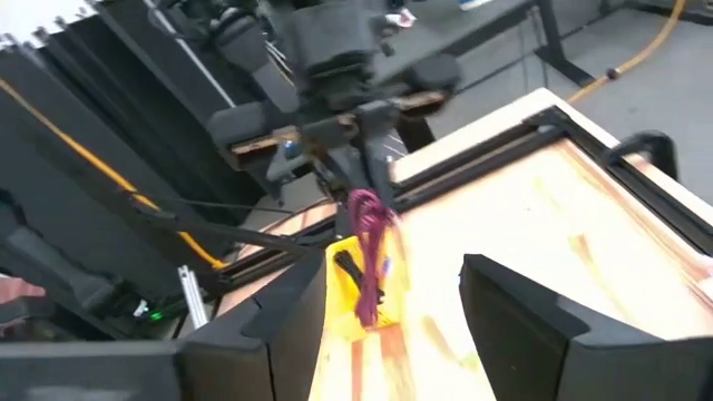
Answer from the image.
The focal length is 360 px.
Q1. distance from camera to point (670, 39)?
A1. Somewhere near 201 centimeters.

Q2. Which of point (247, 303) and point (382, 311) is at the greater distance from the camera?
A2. Point (382, 311) is deeper.

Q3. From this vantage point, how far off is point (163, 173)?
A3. Maybe 265 centimeters.

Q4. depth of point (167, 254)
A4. Maybe 70 centimeters.

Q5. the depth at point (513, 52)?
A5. Roughly 288 centimeters from the viewpoint.

